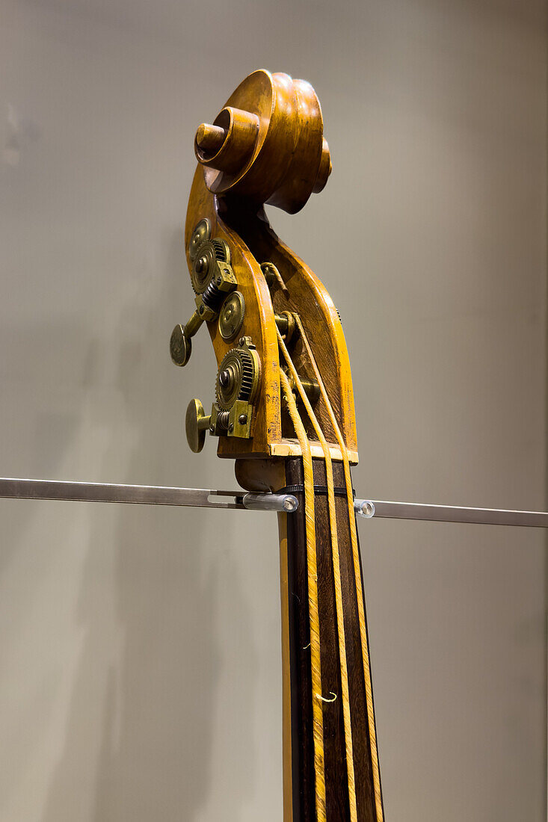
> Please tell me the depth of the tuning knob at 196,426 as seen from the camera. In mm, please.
742 mm
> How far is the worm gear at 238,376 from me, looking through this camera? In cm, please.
68.5 cm
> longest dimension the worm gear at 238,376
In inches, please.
1.9 in
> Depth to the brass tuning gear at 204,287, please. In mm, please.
733 mm
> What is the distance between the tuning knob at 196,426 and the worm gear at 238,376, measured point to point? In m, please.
0.073 m
